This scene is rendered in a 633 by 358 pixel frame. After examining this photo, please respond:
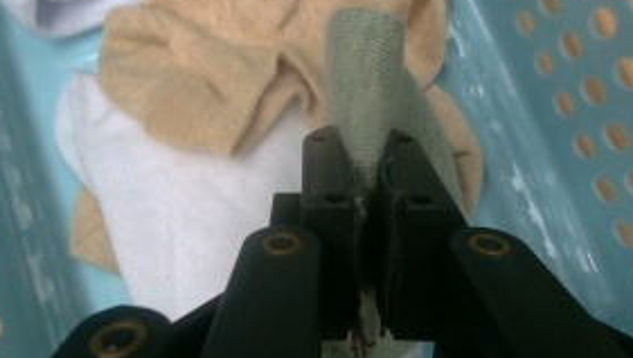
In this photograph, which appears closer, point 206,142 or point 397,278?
point 397,278

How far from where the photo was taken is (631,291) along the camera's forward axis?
16.3 centimetres

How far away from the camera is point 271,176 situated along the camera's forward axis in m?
0.16

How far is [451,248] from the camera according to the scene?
7.3 cm

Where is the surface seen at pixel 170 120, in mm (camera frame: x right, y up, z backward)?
(-46, 18, -151)

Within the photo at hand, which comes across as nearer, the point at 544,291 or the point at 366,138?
the point at 544,291

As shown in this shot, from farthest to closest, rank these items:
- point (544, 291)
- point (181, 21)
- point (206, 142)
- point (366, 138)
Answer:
point (181, 21)
point (206, 142)
point (366, 138)
point (544, 291)

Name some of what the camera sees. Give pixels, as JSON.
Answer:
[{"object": "grey-green sock", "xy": [368, 68]}]

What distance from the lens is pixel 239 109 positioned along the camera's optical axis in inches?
5.85

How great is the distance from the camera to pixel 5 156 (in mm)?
173

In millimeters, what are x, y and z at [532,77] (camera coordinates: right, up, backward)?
(75, 35, -168)

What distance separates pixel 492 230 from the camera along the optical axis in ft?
0.26

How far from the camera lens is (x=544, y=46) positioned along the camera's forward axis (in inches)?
6.17

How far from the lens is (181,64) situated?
16.1 centimetres

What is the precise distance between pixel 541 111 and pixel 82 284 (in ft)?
0.56

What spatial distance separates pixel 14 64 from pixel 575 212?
0.693 ft

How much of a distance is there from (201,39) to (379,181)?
0.330 ft
